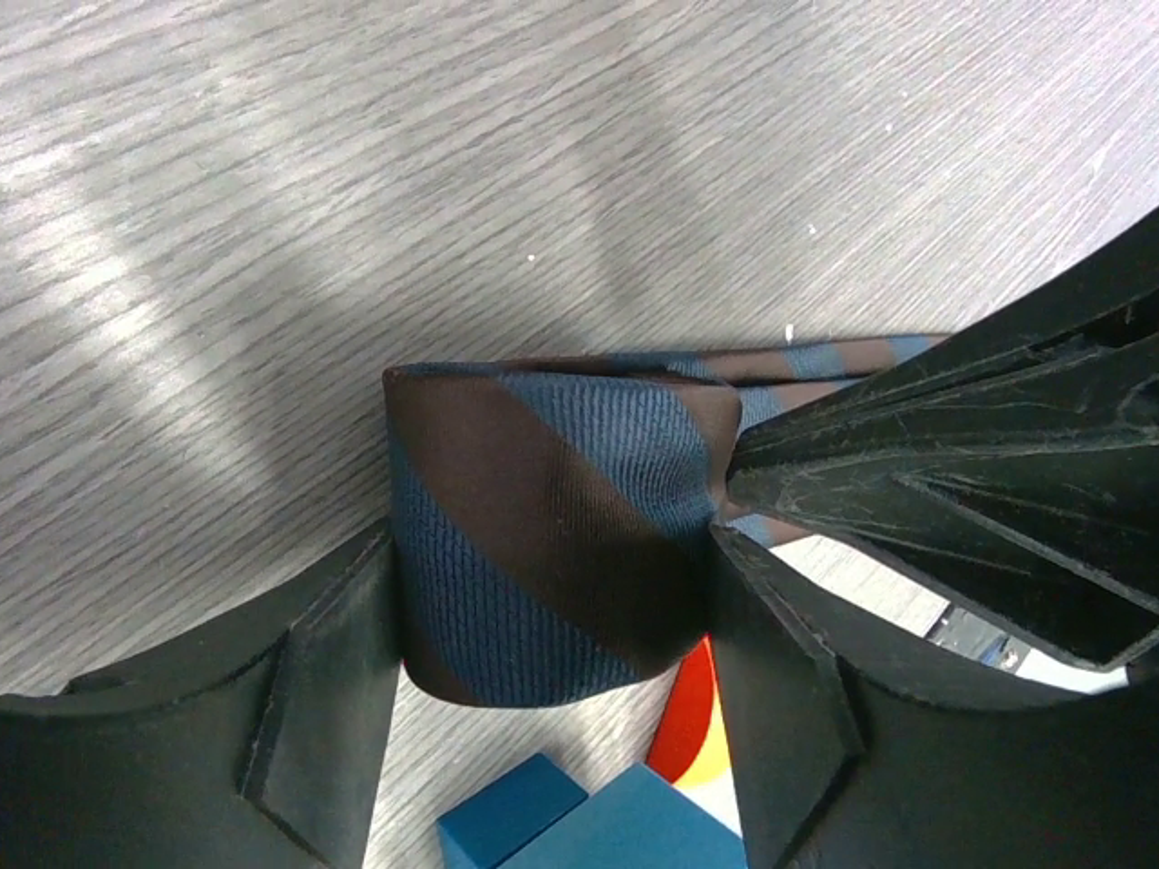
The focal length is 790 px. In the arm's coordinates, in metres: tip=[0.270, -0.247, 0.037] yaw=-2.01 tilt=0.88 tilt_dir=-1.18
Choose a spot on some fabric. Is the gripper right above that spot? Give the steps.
Fabric: at (558, 453)
Spot straight below the gripper: (550, 532)
Gap right in the picture ≈ -0.016 m
Gap up in the picture ≈ 0.023 m
Picture right, in the arm's axes = (cos(yaw), sin(yaw)) = (cos(-2.01), sin(-2.01)) = (-0.425, -0.905)
Picture up, in the arm's axes = (-sin(yaw), cos(yaw)) = (0.905, -0.425)
Move = gap right × picture right + gap up × picture up = -0.016 × (-0.425, -0.905) + 0.023 × (0.905, -0.425) = (0.028, 0.005) m
Goal = tip + move = (0.270, -0.247) + (0.028, 0.005) = (0.298, -0.242) m
Distance to move = √(0.028² + 0.005²) = 0.028 m
Lined up (within 0.02 m)? 0.028 ≥ 0.02, so no
